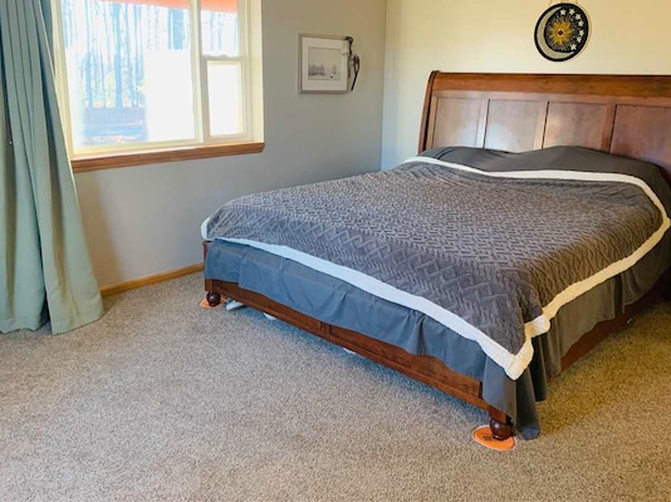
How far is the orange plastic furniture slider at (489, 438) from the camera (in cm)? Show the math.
Opposite edges: (473, 429), (513, 448)
Real size ≈ 16.1 cm
Apparent size = √((513 - 473)² + (448 - 429)²) = 44 px
Focal length ≈ 590 px
Distance = focal length · real size / apparent size = 590 · 16.1 / 44 = 215.9 cm
